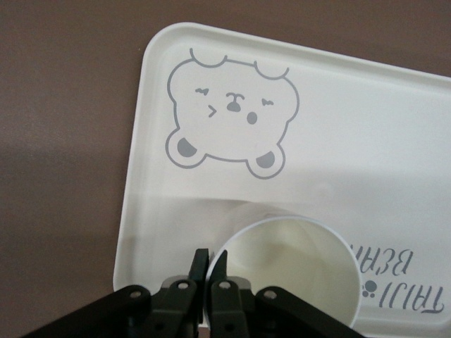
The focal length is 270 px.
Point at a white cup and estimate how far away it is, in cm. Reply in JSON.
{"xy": [277, 248], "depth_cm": 21.1}
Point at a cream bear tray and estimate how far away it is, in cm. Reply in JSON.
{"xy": [334, 139], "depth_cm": 22.4}
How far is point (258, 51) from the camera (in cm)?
21.1
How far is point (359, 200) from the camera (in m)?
0.229
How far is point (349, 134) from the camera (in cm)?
22.6
